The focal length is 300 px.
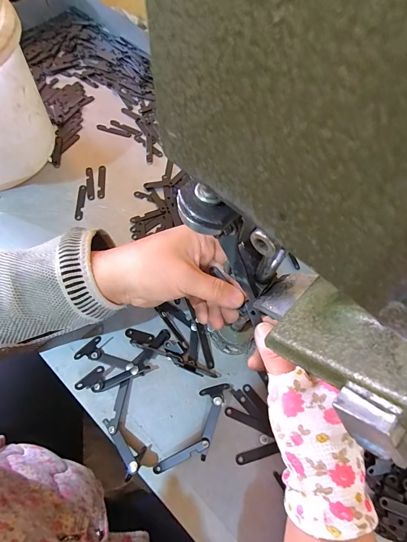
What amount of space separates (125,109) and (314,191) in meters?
0.463

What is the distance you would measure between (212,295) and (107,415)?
15.2 centimetres

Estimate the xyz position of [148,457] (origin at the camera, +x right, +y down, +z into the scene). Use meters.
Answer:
(-0.047, 0.163, 0.265)

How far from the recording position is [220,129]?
7.3 cm

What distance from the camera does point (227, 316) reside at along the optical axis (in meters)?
0.264

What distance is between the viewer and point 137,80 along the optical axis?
0.472m

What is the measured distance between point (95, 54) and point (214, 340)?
0.496 metres

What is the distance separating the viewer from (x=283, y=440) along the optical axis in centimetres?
19.6

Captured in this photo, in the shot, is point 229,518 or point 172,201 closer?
point 229,518

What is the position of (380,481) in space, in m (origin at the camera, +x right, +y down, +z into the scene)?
(0.153, 0.182, 0.263)

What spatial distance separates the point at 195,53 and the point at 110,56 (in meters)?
0.542

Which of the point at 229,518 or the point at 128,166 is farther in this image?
the point at 128,166

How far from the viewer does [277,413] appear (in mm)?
200

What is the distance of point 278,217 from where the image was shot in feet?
0.262

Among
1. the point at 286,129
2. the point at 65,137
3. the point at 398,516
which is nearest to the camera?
the point at 286,129

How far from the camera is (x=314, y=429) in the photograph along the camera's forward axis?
0.188 m

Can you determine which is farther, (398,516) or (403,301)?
(398,516)

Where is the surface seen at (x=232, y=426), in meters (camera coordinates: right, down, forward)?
(0.026, 0.143, 0.279)

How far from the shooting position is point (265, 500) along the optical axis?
0.257 meters

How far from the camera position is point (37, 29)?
1.673 feet

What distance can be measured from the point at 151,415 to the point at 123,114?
0.403 meters

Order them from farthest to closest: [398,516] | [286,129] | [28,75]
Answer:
[28,75] → [398,516] → [286,129]

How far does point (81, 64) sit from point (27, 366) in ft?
1.615
